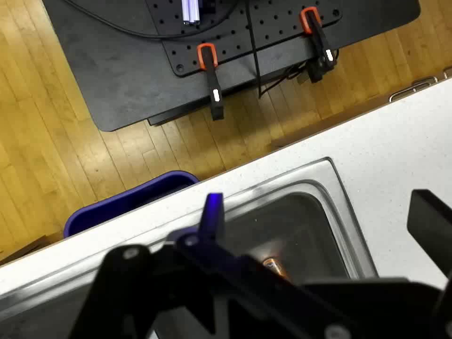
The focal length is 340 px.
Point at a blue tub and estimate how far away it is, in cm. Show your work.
Position in the image: (131, 200)
Edges: (64, 226), (191, 174)
Apparent size = sqrt((191 - 64)^2 + (226 - 174)^2) = 137 px
True size ≈ 36.7 cm
Distance from the camera = focal length * true size / apparent size = 340 * 36.7 / 137 = 91.1 cm
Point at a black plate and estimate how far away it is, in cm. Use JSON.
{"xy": [272, 26], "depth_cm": 57.6}
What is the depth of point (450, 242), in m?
0.124
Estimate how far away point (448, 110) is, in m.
0.642
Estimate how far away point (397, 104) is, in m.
0.629
